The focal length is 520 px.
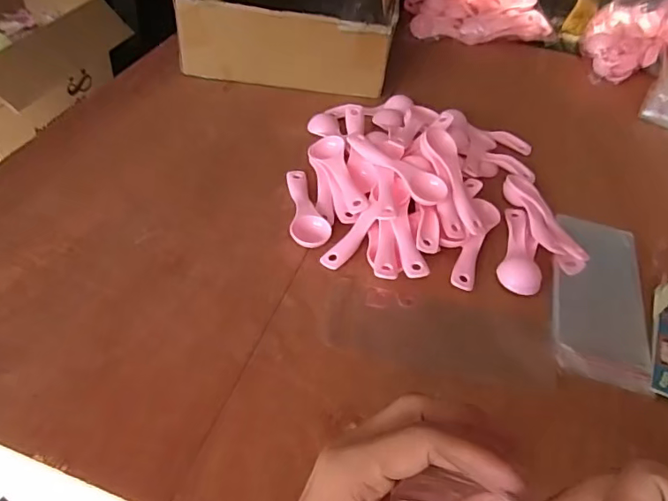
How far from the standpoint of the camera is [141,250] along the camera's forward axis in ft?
1.474

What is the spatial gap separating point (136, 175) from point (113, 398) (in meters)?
0.268

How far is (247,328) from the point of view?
15.61 inches

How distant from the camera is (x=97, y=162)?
0.538 m

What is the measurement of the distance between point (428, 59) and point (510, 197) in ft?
1.208

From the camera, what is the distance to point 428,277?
447 mm

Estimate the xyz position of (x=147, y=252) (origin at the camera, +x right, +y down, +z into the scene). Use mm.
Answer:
(-165, 2, 449)

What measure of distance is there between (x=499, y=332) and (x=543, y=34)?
58.1cm

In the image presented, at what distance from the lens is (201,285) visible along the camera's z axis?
425 millimetres

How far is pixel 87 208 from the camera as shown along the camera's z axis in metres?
0.486

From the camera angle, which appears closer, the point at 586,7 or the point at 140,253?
the point at 140,253

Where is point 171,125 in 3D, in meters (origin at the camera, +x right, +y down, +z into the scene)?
(-0.191, -0.147, 0.600)

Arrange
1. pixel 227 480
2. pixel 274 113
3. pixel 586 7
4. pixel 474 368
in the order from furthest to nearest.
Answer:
1. pixel 586 7
2. pixel 274 113
3. pixel 474 368
4. pixel 227 480

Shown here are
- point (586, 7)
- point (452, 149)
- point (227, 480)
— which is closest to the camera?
point (227, 480)

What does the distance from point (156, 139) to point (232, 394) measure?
0.344 meters

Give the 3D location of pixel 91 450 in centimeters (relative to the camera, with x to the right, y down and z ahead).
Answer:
(-15.3, 12.6, 31.9)

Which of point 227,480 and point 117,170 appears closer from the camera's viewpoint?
point 227,480

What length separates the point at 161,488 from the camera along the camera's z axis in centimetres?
30.9

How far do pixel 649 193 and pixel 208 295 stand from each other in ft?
1.524

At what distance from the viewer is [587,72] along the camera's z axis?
2.476 ft

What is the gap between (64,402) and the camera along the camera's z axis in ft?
1.113

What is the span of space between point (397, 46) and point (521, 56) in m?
0.190

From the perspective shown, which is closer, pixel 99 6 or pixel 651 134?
pixel 651 134
